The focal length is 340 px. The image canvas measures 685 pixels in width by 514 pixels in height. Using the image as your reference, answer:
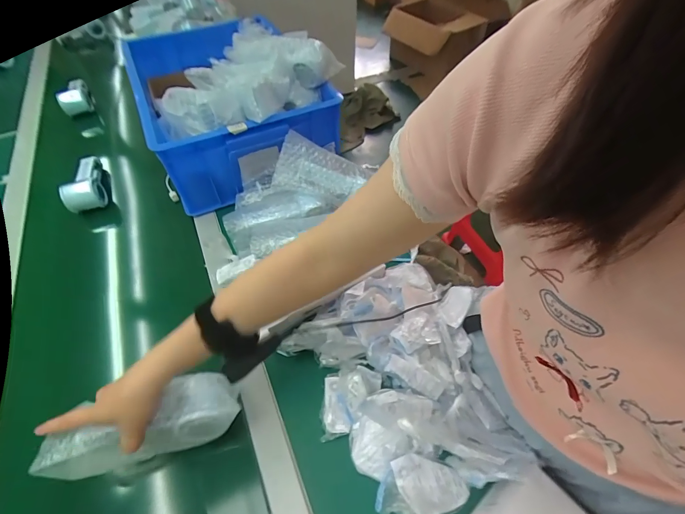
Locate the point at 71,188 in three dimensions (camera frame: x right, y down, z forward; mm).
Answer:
(-504, -127, 637)

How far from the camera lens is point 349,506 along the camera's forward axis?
442 mm

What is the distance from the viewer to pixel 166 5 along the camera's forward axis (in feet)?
3.015

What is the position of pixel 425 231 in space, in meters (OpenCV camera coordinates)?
(0.068, -0.021, 0.280)

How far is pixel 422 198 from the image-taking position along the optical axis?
233 mm

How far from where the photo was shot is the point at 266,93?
1.944 ft

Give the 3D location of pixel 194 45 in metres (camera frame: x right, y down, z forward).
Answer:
(-0.358, -0.510, 0.826)

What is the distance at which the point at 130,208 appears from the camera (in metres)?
1.436

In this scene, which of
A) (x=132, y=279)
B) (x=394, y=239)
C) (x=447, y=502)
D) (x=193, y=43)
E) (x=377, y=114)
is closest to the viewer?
(x=394, y=239)

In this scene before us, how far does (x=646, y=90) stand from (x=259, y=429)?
0.488 meters

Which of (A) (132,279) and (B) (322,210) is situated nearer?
(B) (322,210)

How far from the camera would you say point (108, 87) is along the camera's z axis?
133.9 cm

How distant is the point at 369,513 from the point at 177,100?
0.712 m

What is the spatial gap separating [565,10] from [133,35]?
113.6 centimetres

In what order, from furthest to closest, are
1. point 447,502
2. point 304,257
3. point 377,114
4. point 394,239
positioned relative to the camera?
1. point 377,114
2. point 447,502
3. point 304,257
4. point 394,239

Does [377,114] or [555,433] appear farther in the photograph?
[377,114]

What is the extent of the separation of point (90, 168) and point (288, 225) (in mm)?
451

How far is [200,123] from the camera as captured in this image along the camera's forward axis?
1.944 ft

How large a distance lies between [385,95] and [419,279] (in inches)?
82.78

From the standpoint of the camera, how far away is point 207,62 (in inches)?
32.92

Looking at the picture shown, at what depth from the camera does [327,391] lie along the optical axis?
0.459m

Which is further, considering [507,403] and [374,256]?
[507,403]

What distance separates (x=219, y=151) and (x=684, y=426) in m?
0.610
